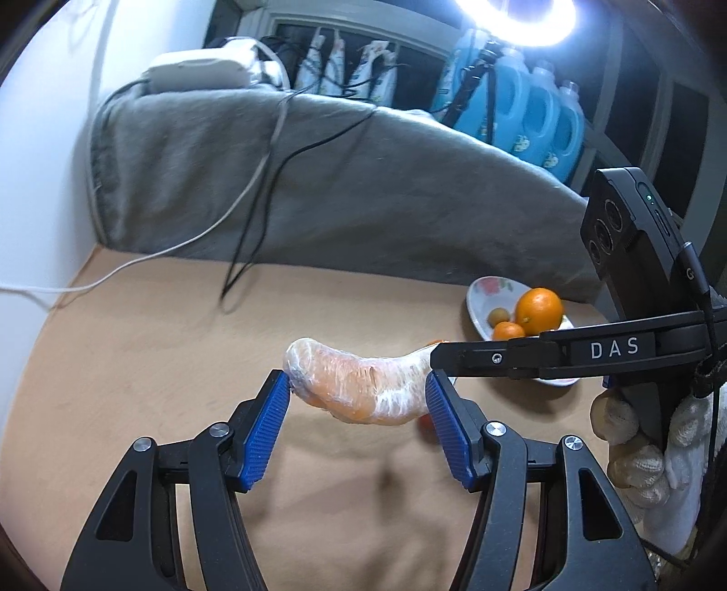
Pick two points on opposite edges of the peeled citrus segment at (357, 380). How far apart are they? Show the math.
Actual size ≈ 3.3 cm
Endpoints: (356, 423), (359, 356)
Size in the image = sqrt((359 - 356)^2 + (423 - 356)^2) = 67 px
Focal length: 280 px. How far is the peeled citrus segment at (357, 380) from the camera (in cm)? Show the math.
Distance from the camera = focal length * actual size / size in the image = 280 * 3.3 / 67 = 13.8 cm
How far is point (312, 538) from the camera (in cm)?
11.8
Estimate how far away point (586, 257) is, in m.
0.362
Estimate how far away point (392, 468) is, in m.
0.167
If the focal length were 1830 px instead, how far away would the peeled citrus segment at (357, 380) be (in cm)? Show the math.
Distance from the camera = focal length * actual size / size in the image = 1830 * 3.3 / 67 = 90.1 cm
